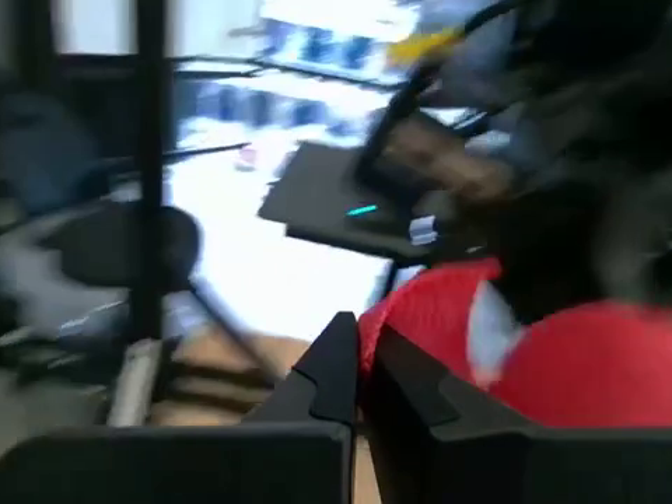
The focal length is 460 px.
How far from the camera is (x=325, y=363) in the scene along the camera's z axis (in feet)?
0.25

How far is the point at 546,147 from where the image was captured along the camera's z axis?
0.16 m

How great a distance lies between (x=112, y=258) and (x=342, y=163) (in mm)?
647

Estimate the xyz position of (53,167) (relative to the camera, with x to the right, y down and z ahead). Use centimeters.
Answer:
(-77.9, -23.4, 120.4)

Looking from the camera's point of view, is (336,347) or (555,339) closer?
(336,347)

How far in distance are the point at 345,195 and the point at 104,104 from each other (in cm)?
193.7

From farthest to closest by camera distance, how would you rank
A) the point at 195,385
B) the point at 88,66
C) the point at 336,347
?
1. the point at 88,66
2. the point at 195,385
3. the point at 336,347

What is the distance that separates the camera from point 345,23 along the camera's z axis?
2.98 metres

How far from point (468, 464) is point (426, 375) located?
0.03 m

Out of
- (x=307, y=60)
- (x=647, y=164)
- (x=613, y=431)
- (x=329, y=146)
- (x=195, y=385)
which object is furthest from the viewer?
(x=307, y=60)

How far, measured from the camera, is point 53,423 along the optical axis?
4.510 feet

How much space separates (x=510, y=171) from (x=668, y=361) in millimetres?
84

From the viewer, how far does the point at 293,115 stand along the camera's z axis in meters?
3.29

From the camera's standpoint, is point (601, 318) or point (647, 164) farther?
point (647, 164)

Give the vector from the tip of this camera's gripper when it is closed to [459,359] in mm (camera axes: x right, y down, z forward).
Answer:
(26, 8, 6)

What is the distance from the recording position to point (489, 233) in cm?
15.9

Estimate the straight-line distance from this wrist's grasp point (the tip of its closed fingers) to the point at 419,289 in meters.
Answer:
0.02

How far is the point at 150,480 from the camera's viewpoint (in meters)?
0.04

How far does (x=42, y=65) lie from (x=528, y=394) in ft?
8.96

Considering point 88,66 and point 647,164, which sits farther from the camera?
point 88,66

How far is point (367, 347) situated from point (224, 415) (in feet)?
2.00

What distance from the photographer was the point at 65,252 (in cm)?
111.0

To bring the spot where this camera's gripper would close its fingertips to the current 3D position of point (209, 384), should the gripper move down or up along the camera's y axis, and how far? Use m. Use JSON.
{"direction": "down", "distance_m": 0.178}

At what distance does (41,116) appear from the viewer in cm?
118.6

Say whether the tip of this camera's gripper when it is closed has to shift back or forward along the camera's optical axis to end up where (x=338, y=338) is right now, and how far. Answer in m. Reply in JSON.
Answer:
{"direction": "back", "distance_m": 0.022}

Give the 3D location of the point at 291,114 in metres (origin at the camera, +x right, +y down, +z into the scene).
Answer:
(-0.325, -1.005, 3.285)

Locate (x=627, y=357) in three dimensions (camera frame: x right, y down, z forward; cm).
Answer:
(5.7, 2.1, 9.0)
